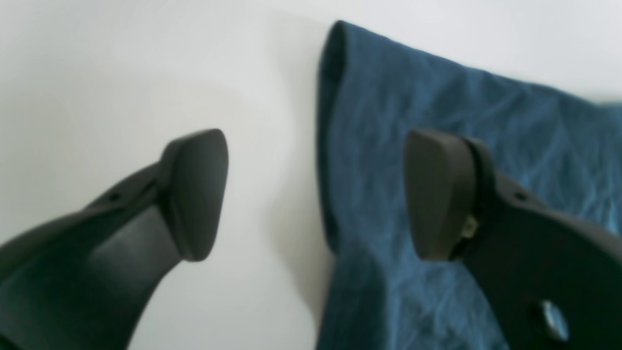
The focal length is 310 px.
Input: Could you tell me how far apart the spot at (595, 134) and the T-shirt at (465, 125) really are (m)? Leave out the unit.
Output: 0.116
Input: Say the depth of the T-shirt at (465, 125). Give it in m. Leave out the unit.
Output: 0.175
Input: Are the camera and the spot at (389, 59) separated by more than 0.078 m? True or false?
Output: true
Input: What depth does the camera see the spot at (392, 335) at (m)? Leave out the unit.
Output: 0.164
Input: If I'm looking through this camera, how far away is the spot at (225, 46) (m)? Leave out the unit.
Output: 0.135
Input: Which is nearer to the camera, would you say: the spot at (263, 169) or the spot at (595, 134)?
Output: spot at (263, 169)
